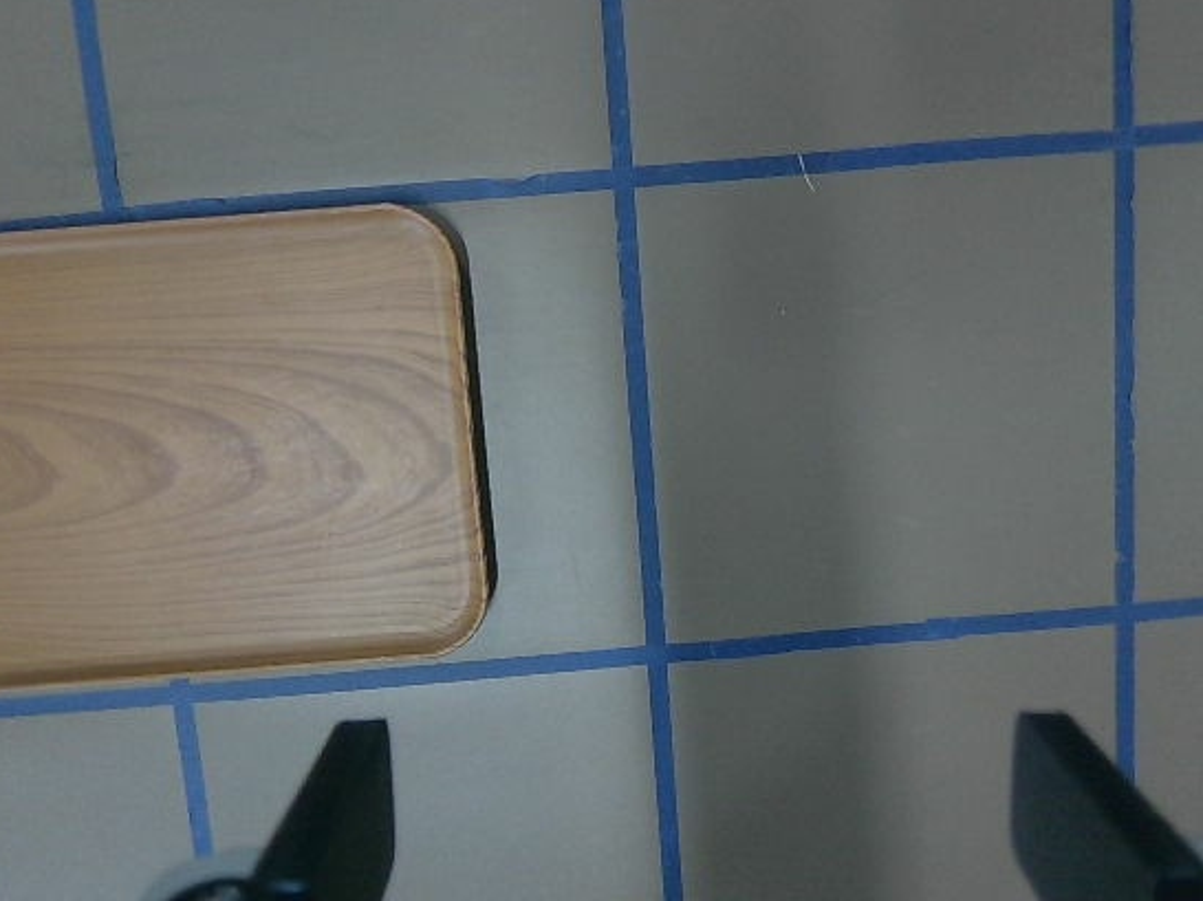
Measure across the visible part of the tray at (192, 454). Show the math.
Actual size ≈ 22.5 cm
Edges: (167, 224), (200, 670)
Size in the image = sqrt((200 - 167)^2 + (670 - 224)^2) = 447 px
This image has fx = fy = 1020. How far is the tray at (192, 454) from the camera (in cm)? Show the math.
Distance = focal length * actual size / size in the image = 1020 * 22.5 / 447 = 51.3 cm
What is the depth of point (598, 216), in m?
0.495
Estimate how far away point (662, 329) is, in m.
0.503
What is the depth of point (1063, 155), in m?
0.497
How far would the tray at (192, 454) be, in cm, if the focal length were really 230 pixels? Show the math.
Distance = focal length * actual size / size in the image = 230 * 22.5 / 447 = 11.6 cm
